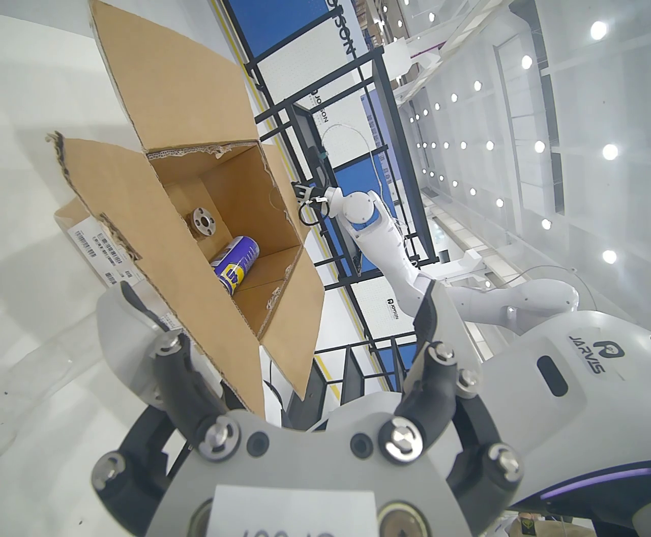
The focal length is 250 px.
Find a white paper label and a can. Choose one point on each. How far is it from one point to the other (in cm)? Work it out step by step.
White paper label: pixel (109, 260), depth ≈ 27.1 cm
Can: pixel (234, 262), depth ≈ 44.4 cm
Difference across the image ≈ 9.2 cm
Depth difference = 44.4 - 27.1 = 17.3 cm
Distance = √(difference across the image² + depth difference²) = √(9.2² + 17.3²) = 19.6 cm
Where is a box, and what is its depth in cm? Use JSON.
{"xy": [184, 99], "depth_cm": 26.5}
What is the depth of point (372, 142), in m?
2.822
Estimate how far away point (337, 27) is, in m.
2.342
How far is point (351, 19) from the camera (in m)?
2.377
